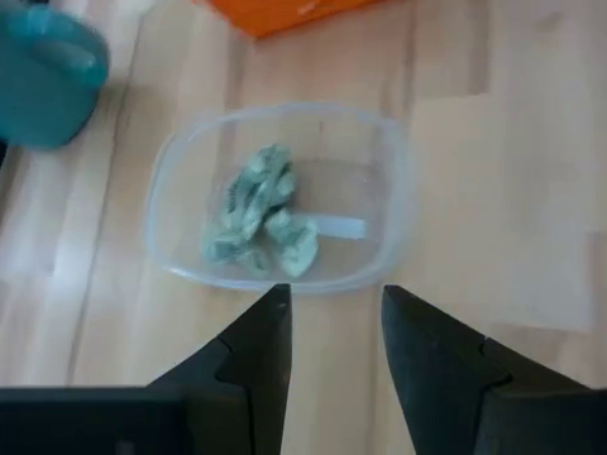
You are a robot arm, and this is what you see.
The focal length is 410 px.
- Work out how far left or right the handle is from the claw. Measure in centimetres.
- To be in line with the handle, the fingertips should slide 18.4 cm left.
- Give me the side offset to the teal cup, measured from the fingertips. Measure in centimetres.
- The left-right offset of the teal cup with respect to the end effector is 21.1 cm left.
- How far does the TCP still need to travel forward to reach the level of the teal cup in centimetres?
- The approach depth from the fingertips to the teal cup is about 19.5 cm.
